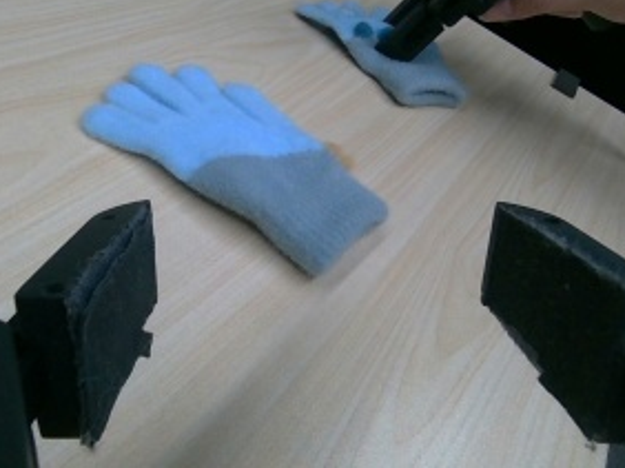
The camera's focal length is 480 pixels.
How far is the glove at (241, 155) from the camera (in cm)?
22.0
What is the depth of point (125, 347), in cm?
8.5
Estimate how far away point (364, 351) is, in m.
0.175
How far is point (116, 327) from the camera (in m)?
0.079
